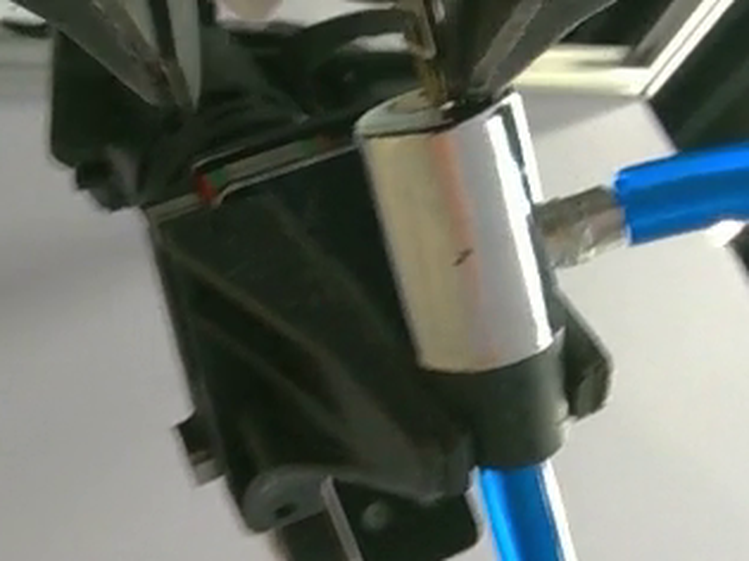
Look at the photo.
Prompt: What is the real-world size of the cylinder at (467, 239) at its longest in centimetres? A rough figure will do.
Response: 4 cm

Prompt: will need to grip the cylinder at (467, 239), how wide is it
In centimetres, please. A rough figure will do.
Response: 2 cm

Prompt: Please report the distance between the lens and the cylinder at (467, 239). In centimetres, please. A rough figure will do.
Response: 15 cm

